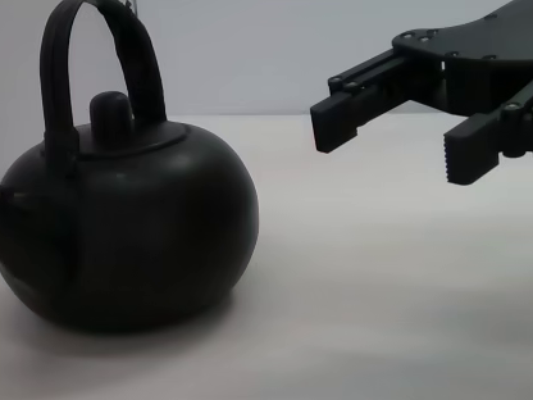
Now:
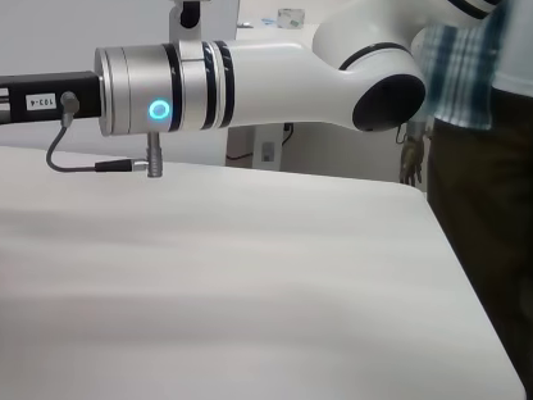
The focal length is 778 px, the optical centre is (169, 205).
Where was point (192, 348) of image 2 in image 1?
[531, 291]
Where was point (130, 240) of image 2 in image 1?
[432, 188]
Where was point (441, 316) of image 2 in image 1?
out of view
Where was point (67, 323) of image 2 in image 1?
[368, 269]
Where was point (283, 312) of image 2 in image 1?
out of view
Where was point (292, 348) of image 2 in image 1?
out of view
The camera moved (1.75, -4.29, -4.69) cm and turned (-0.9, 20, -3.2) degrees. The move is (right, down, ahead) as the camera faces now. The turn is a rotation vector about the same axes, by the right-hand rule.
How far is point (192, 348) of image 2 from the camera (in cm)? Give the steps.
Same point in image 1: (531, 291)
Lens distortion: small
Corrected for the turn = (531, 291) rotated by (0.9, -20, 3.2) degrees = (232, 282)
Disparity in y = 282 - 348 = -66 px
Pixels from centre = 282 - 205 = 77 px
Depth = (focal length * move down - pixels from centre * move ahead) / disparity = (778 * (-4.29) - 77 * (-4.69)) / (-66) = (-3337.62 - (-361.13)) / (-66) = -2976.49 / (-66) = 45.1 cm
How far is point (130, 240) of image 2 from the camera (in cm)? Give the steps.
Same point in image 1: (432, 188)
Lens distortion: small
Corrected for the turn = (432, 188) rotated by (0.9, -20, 3.2) degrees = (152, 183)
Disparity in y = 183 - 240 = -57 px
Pixels from centre = 183 - 205 = -22 px
Depth = (focal length * move down - pixels from centre * move ahead) / disparity = (778 * (-4.29) - (-22) * (-4.69)) / (-57) = (-3337.62 - 103.18) / (-57) = -3440.8 / (-57) = 60.4 cm
